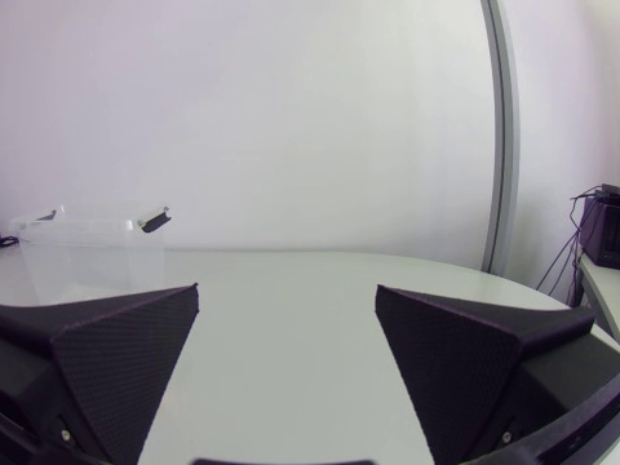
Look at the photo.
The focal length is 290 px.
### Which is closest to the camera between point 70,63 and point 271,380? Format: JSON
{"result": "point 271,380"}

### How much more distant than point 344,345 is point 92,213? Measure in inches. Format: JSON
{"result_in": 3.1}

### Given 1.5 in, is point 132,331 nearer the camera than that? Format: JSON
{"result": false}

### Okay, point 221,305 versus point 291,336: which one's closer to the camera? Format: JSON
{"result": "point 291,336"}

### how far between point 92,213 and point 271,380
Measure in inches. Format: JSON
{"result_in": 18.8}

